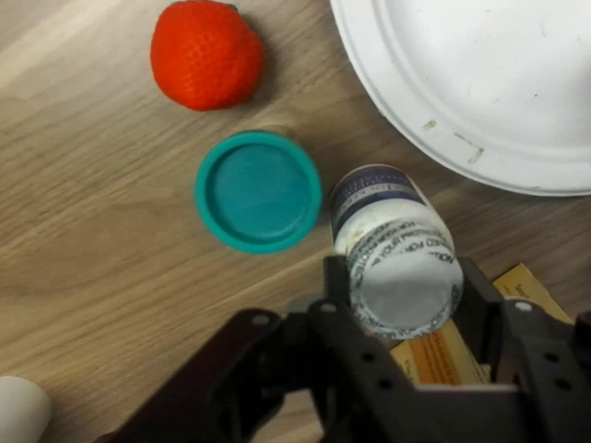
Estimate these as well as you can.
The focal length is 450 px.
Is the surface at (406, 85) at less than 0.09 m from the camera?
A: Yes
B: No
B
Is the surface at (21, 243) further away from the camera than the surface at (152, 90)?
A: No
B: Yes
B
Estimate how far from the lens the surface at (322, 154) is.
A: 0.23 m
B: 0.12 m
A
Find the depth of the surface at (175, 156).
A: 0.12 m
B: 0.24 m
B
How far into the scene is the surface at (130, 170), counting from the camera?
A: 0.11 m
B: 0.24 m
B
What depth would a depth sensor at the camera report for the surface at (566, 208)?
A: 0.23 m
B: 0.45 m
A
